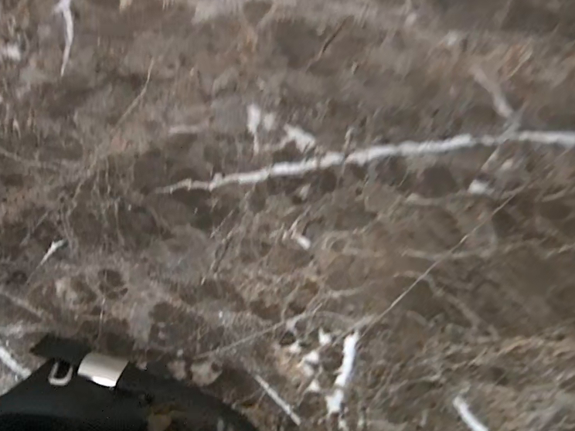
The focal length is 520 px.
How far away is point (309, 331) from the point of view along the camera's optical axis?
270 mm

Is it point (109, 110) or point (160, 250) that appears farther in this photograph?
point (109, 110)

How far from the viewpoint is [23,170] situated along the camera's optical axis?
0.29 m

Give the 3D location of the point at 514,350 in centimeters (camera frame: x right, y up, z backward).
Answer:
(10.8, -6.2, -26.7)

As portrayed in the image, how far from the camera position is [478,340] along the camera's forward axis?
26.8cm

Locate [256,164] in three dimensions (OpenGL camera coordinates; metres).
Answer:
(-0.019, 0.026, -0.293)

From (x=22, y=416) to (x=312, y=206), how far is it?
0.569 feet

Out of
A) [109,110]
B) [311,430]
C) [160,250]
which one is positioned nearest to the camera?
[311,430]

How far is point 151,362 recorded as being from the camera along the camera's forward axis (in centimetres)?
26.6

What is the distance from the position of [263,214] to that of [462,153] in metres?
0.11

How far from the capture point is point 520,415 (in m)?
0.26

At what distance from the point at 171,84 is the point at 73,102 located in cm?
6.2

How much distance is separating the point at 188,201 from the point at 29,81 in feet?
0.42

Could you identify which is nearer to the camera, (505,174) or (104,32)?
(505,174)

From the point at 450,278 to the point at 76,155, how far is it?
0.22m

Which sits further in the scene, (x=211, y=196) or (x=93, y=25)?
(x=93, y=25)

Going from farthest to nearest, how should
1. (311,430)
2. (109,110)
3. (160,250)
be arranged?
(109,110) → (160,250) → (311,430)

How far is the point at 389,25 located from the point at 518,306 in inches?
6.29

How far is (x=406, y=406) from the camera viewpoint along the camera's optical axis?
0.855ft

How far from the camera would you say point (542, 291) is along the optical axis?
0.899ft

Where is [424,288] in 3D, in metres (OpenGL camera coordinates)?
(0.068, -0.035, -0.275)

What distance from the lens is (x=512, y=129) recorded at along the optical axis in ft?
0.97

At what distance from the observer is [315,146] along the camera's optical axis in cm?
29.6
